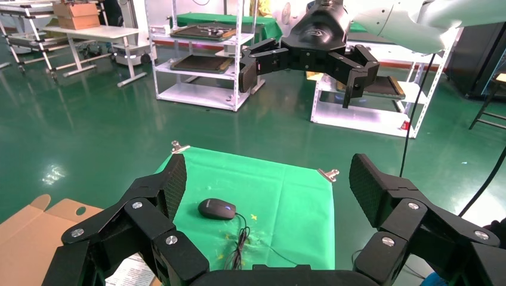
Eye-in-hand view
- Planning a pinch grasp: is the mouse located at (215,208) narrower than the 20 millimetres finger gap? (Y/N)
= N
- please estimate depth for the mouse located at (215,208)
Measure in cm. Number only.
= 66.9
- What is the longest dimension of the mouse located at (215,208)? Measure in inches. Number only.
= 3.8
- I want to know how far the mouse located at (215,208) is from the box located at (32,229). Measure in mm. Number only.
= 450
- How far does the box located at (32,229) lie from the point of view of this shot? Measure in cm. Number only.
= 63.5
